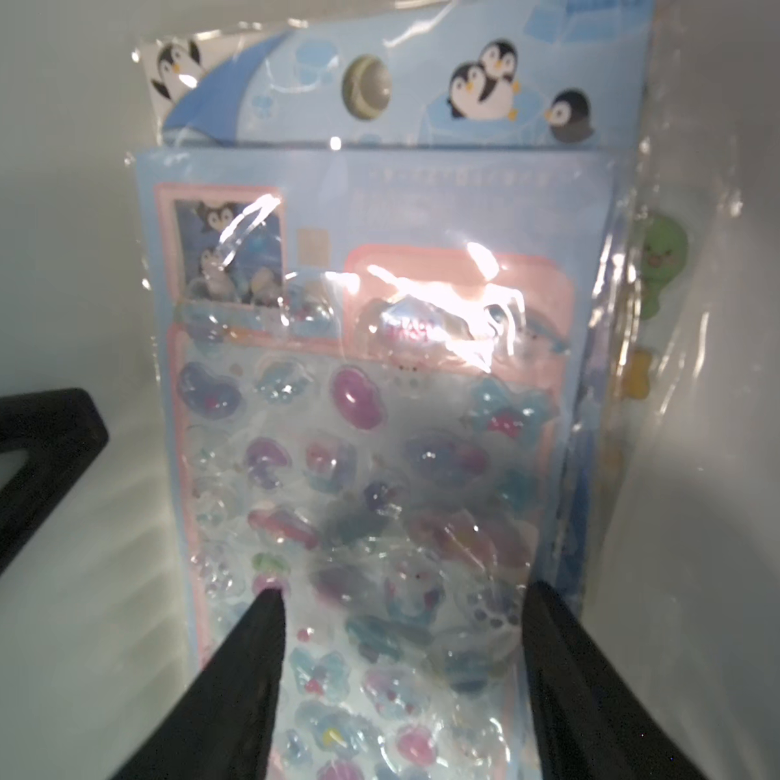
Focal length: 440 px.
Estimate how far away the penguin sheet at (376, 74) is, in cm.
7.9
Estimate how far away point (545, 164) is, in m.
0.072
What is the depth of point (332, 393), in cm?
9.8
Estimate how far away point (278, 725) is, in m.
0.131
